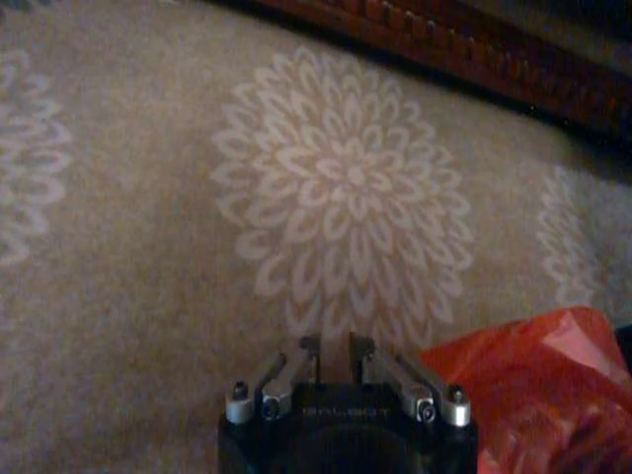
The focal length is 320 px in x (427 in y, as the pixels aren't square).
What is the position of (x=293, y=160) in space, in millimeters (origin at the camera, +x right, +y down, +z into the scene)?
(-42, -94, 502)

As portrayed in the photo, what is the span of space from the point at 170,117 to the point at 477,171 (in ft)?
1.825

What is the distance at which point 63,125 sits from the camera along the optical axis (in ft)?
1.330

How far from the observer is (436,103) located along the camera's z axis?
0.675m

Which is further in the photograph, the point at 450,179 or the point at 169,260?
the point at 450,179

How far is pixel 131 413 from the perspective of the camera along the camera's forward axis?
1.054 feet

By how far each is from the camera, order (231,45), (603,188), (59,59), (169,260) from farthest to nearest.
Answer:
(603,188) > (231,45) > (59,59) > (169,260)

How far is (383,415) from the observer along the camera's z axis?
0.408ft

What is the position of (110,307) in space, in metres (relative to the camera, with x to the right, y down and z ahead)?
(-0.230, 0.055, 0.349)

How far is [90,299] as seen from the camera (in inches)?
13.59

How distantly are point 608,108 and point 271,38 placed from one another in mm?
677

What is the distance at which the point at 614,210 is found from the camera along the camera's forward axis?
736mm

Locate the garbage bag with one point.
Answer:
[538,396]

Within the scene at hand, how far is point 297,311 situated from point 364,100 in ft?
1.137

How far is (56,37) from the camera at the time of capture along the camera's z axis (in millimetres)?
448

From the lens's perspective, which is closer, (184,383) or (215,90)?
(184,383)

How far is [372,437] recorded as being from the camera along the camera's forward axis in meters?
0.114

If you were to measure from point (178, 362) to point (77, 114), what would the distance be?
11.19 inches
